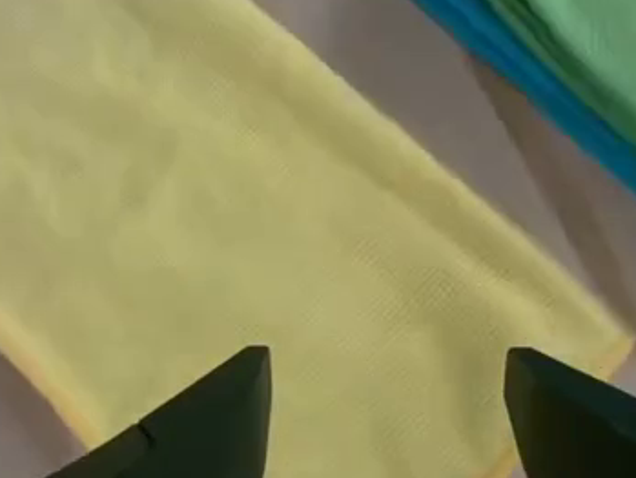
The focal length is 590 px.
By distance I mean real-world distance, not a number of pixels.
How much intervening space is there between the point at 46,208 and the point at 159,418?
156 millimetres

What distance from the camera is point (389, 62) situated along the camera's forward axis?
0.21 metres

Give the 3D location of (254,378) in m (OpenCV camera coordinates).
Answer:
(-0.010, 0.022, 0.091)

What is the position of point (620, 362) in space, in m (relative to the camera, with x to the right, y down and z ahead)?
(0.098, 0.040, 0.185)

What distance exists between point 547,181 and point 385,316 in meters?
0.07

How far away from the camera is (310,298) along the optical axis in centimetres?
19.7

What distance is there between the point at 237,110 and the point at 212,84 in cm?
1.3

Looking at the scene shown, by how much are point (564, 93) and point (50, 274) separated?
180 millimetres

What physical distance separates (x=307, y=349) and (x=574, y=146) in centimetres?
11.3

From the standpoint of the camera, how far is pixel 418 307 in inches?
7.62

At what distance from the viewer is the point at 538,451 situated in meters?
0.09

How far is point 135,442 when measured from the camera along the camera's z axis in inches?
2.74

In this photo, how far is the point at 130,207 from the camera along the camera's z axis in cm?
20.8

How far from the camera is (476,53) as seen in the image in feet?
0.67

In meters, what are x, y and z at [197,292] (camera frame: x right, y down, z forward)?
(-0.040, 0.018, 0.201)

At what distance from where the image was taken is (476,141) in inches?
7.94

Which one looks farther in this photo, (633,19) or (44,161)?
(44,161)

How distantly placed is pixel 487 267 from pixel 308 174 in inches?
2.66

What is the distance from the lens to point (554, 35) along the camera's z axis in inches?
6.97

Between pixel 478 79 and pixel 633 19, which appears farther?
pixel 478 79
